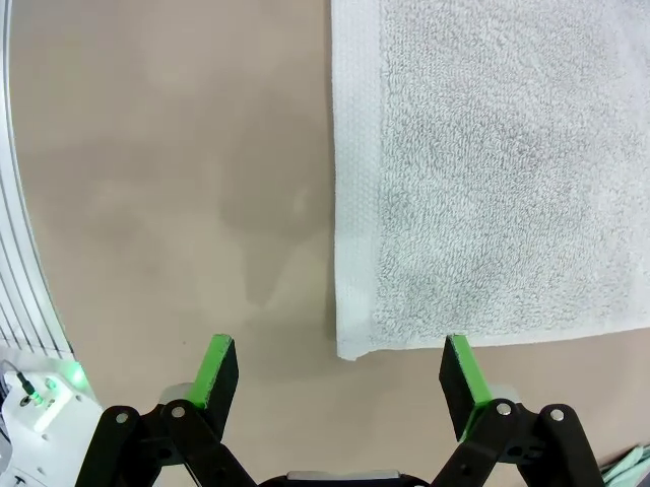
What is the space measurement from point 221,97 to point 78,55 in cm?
7.3

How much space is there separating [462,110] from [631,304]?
0.512 feet

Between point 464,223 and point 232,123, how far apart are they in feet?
0.328

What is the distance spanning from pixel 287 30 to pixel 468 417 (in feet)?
0.465

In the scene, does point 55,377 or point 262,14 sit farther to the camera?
point 55,377

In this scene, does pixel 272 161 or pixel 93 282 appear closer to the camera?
pixel 272 161

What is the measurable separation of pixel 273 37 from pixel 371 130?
50 mm

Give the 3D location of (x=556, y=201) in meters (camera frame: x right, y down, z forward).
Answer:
(0.100, -0.023, 0.137)

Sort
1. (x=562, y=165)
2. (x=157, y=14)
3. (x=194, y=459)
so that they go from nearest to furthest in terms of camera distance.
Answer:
(x=194, y=459) < (x=157, y=14) < (x=562, y=165)

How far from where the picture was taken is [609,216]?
0.139 m

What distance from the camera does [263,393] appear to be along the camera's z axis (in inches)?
7.32

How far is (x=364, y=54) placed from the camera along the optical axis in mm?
117

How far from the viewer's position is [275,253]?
0.494 ft

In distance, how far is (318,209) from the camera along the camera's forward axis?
0.142 m

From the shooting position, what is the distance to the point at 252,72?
121 millimetres

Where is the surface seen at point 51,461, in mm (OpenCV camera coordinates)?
(-327, 247, 292)

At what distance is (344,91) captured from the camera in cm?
12.3

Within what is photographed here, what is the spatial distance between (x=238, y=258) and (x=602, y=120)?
0.172 metres

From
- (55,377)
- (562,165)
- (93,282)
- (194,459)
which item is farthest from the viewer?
(55,377)

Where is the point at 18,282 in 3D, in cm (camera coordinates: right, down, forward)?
(-37.4, 3.6, 33.0)

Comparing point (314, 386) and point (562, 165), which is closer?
point (562, 165)

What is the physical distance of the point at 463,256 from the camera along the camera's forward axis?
0.149 m

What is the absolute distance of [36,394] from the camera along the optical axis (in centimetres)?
34.3
